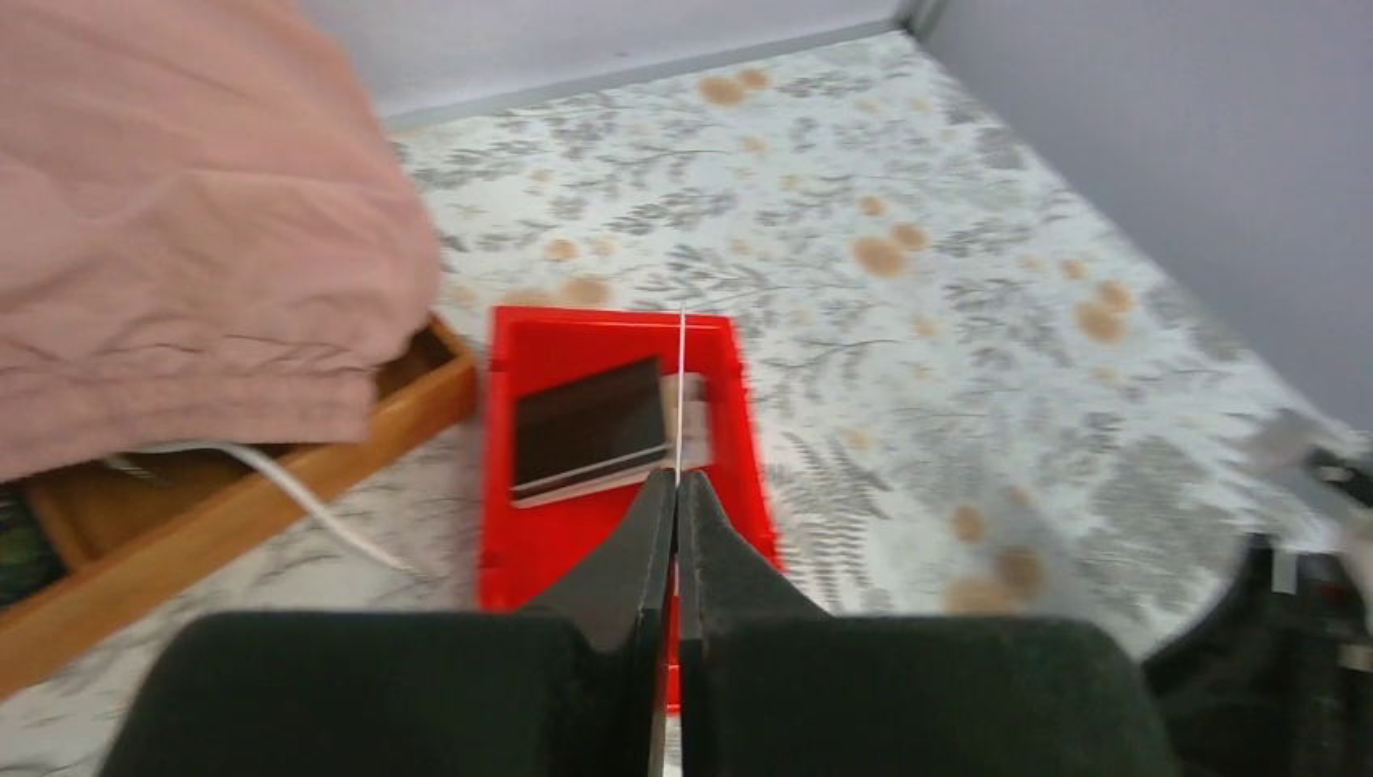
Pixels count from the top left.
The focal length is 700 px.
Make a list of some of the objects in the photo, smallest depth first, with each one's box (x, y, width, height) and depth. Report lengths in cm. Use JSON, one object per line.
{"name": "wooden box", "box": [0, 319, 476, 380], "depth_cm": 26.5}
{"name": "pink cloth", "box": [0, 0, 439, 481], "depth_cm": 27.5}
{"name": "white cable", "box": [133, 440, 296, 138], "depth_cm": 28.9}
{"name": "black smartphone", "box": [512, 358, 158, 149], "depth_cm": 34.2}
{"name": "red tray", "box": [478, 306, 302, 405], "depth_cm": 34.5}

